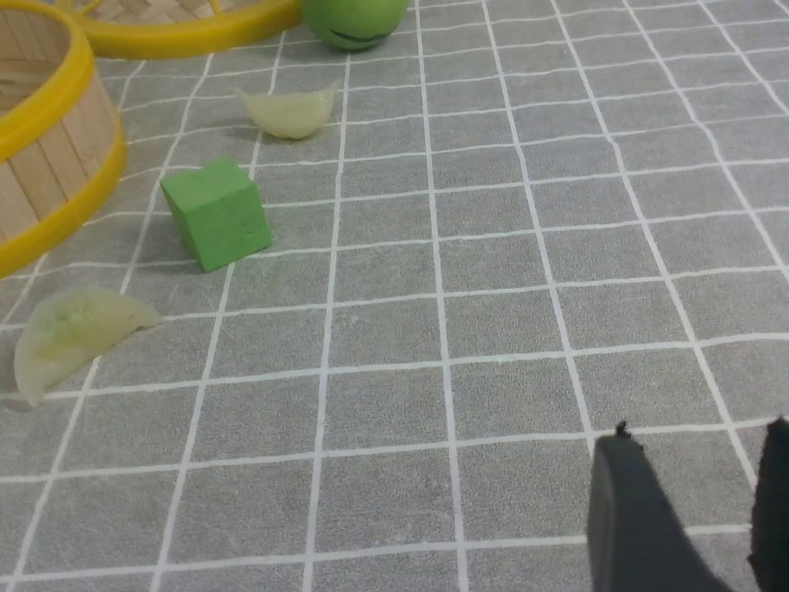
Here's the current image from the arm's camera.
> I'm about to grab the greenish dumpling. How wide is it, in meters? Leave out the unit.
0.031
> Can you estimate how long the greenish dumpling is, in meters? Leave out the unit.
0.053
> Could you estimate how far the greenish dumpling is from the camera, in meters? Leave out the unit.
0.308
